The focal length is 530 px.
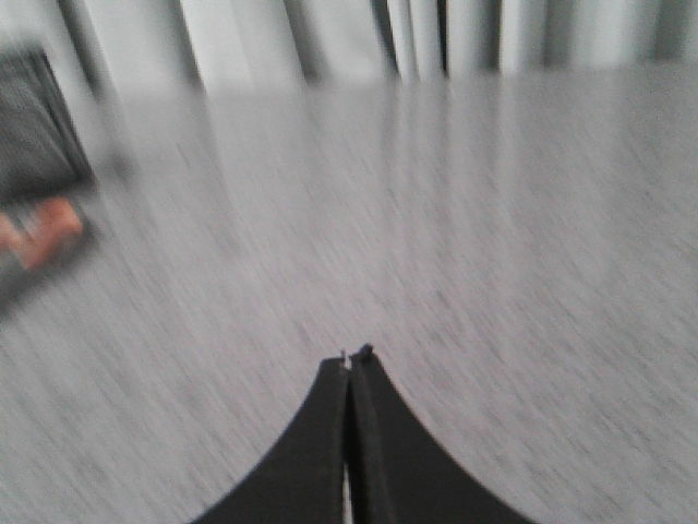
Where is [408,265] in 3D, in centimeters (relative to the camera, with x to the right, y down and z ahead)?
(3.0, 0.8, 28.7)

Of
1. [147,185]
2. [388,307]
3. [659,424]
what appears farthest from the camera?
[147,185]

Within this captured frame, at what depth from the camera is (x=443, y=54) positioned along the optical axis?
0.63 metres

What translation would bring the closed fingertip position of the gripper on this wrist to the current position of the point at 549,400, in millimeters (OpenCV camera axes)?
(71, 23, 80)

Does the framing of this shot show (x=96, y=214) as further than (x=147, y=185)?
No

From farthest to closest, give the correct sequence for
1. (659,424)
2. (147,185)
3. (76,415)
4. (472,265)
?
1. (147,185)
2. (472,265)
3. (76,415)
4. (659,424)

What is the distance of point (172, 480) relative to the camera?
18.6cm

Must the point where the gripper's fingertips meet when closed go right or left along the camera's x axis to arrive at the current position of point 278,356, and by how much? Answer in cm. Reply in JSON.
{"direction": "left", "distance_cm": 3.4}

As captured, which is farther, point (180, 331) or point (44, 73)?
point (44, 73)

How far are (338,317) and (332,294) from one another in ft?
0.07

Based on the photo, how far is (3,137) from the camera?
384 mm

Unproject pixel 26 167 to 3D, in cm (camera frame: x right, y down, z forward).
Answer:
(-24.4, -6.2, 40.2)

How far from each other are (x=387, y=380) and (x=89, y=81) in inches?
28.66

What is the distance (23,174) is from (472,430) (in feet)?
1.25

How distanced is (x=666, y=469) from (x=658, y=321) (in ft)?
0.26

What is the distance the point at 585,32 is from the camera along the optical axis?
0.59 meters

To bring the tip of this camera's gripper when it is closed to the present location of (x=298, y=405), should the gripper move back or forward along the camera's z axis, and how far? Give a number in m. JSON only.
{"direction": "forward", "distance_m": 0.092}

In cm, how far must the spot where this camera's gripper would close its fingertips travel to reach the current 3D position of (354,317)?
13.6

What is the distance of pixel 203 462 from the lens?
7.52 inches

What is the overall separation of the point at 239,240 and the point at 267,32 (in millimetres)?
368

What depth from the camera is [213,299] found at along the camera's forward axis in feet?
0.92

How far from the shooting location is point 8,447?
0.686ft

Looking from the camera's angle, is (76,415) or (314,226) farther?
(314,226)

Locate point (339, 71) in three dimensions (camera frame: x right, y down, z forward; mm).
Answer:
(-17, -220, 658)

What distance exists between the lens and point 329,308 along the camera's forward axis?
262 millimetres

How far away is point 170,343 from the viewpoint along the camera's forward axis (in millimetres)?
253

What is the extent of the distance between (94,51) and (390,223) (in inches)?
21.02
